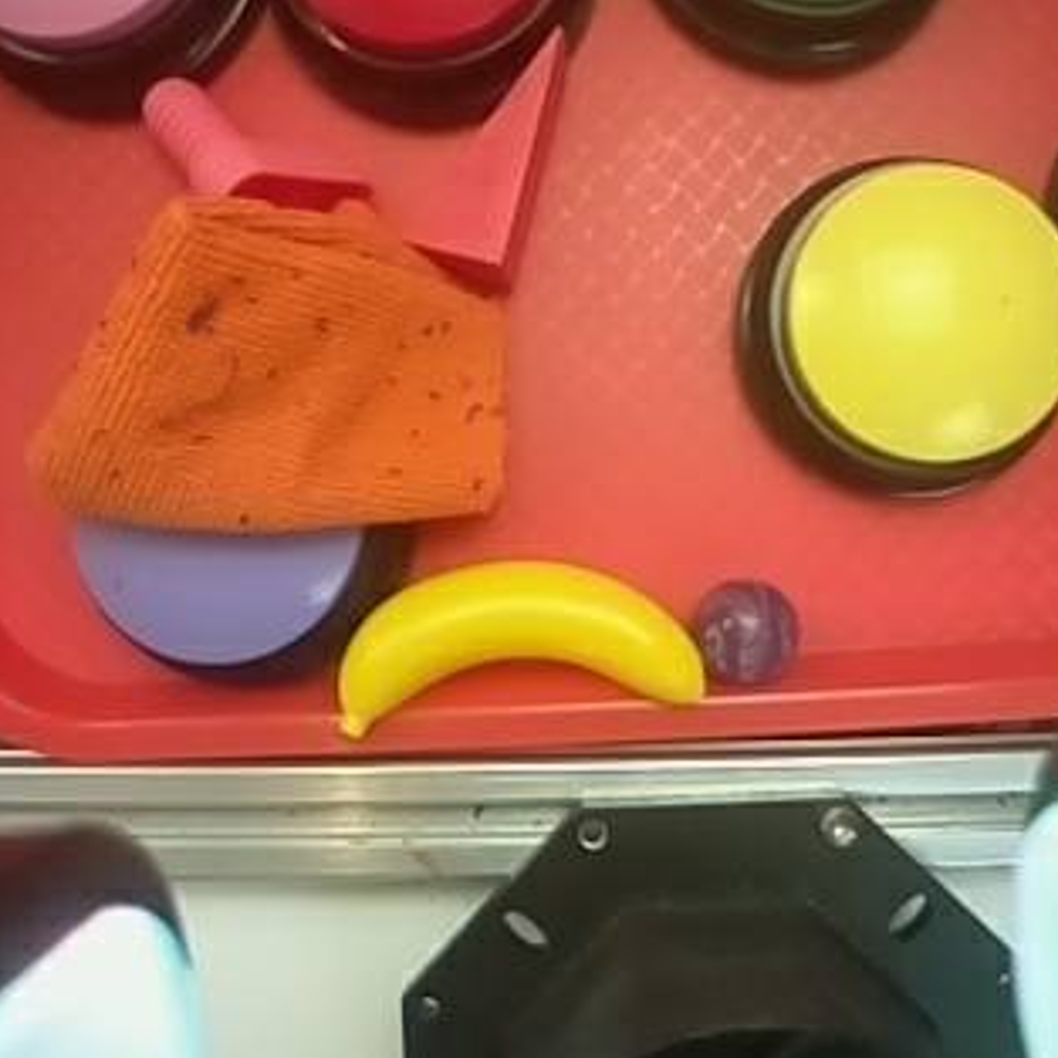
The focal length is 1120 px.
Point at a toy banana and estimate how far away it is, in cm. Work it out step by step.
Pixel: (518, 640)
Endpoints: (343, 659), (679, 622)
Span in the image = sqrt((679 - 343)**2 + (659 - 622)**2) = 338 px
True span ~ 8.1 cm
Distance = focal length * true span / span in the image = 1120 * 8.1 / 338 = 26.8 cm
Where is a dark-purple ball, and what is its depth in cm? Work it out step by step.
Pixel: (752, 627)
Endpoints: (728, 582), (766, 680)
Span in the image = sqrt((766 - 728)**2 + (680 - 582)**2) = 105 px
True span ~ 2.5 cm
Distance = focal length * true span / span in the image = 1120 * 2.5 / 105 = 26.7 cm
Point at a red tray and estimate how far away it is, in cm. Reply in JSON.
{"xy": [606, 282], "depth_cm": 29.4}
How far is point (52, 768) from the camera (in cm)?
28.1
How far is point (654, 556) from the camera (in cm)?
29.1
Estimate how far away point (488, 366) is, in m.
0.27
